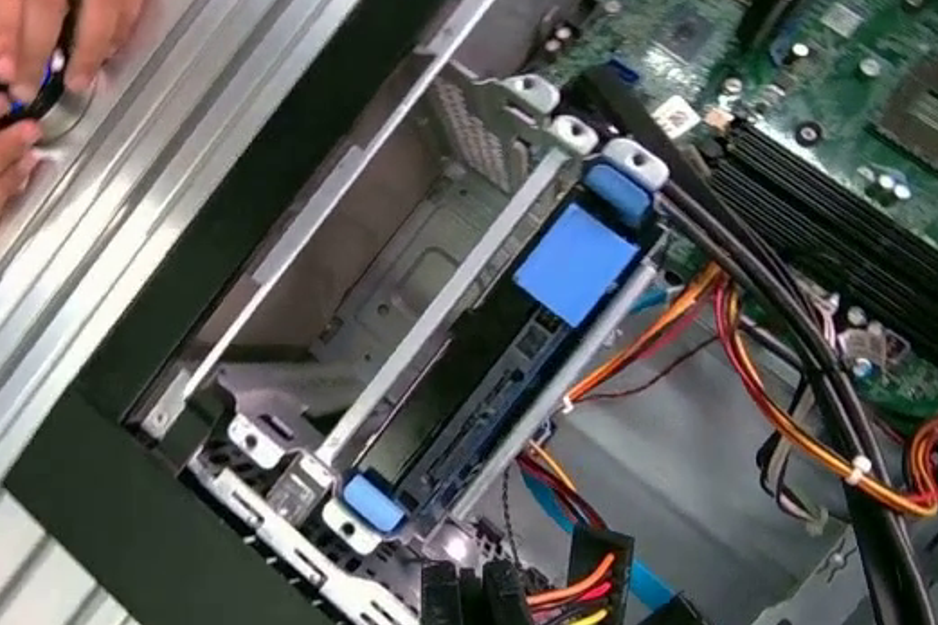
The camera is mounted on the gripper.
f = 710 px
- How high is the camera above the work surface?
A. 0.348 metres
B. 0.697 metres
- A.
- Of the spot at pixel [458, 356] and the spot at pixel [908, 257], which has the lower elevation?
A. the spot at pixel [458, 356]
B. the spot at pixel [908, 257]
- B.
